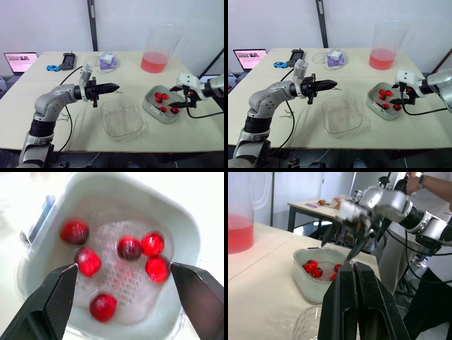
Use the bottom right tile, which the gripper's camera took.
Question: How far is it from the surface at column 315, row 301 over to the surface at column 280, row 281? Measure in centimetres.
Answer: ~11.4 cm.

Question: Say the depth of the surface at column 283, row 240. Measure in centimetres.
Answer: ~57.6 cm.

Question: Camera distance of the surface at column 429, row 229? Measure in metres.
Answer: ~0.334 m.

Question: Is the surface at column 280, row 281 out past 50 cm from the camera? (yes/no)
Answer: No.

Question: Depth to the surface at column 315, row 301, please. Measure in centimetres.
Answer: ~30.9 cm.

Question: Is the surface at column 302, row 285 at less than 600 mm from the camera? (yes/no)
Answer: Yes.

